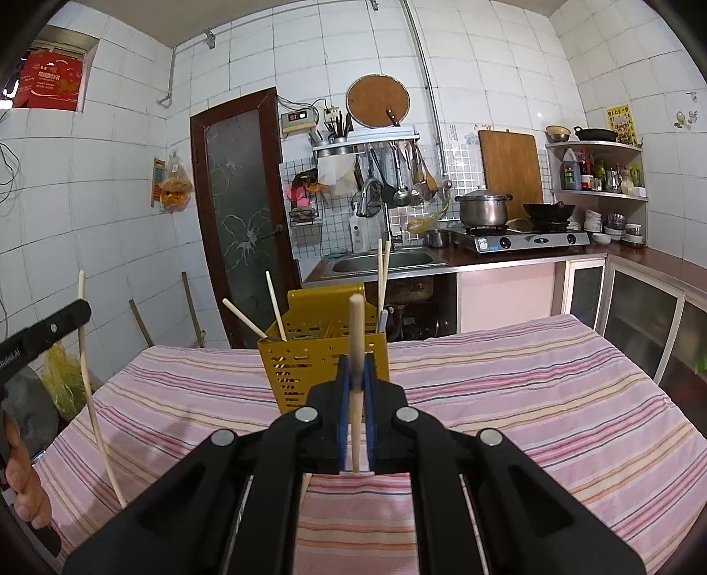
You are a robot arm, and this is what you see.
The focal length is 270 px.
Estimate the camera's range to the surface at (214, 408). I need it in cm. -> Estimated at 36.6 centimetres.
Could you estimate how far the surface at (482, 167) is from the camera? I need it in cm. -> Estimated at 141.0 centimetres.
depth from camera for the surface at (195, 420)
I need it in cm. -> Looks like 33.4 centimetres.
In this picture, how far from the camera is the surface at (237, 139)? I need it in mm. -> It's 1442 millimetres away.
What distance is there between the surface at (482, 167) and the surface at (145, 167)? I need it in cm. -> approx 215.8 centimetres
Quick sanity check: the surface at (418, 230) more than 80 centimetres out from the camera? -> yes
